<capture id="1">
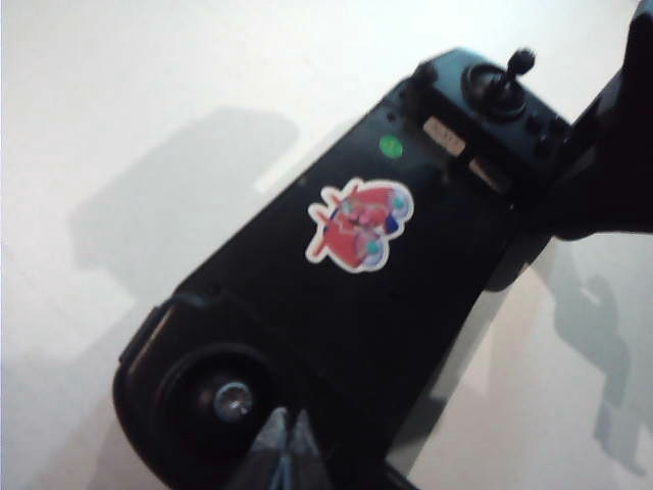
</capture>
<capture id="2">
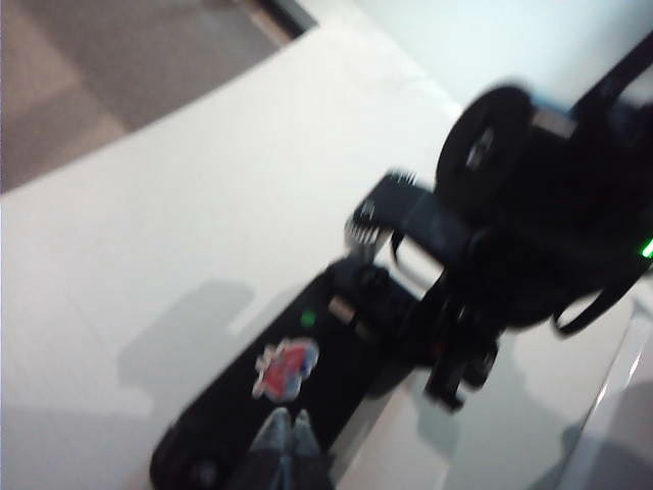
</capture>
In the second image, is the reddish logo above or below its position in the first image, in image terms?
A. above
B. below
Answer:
B
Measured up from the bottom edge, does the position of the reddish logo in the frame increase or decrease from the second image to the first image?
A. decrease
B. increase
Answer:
B
